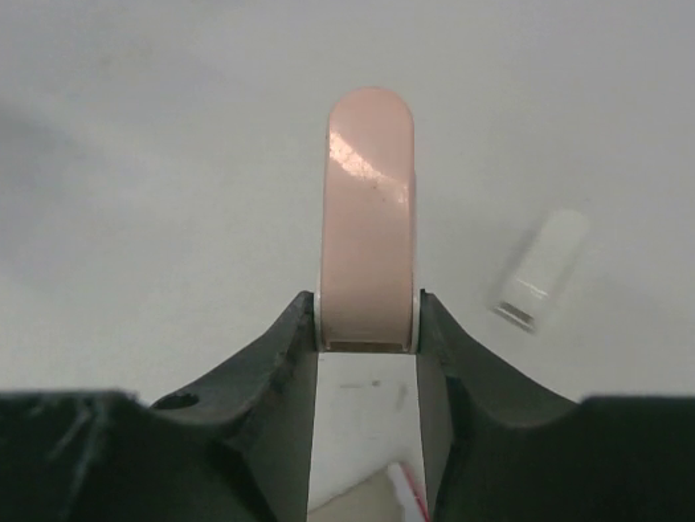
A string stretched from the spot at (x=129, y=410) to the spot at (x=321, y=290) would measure 9.2 cm.
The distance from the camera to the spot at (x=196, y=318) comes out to 33.3 cm.
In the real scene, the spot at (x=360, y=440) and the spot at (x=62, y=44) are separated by 46.6 cm, point to point.
